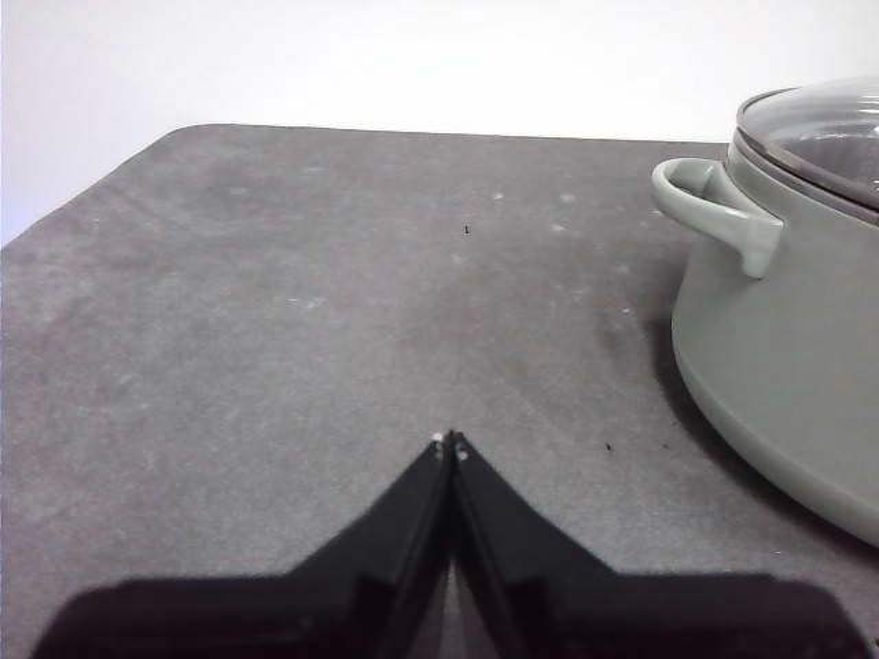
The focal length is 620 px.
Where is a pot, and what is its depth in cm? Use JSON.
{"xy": [791, 315], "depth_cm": 23.6}
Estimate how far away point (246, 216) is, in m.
0.521
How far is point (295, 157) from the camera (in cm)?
65.2
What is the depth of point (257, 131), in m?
0.724
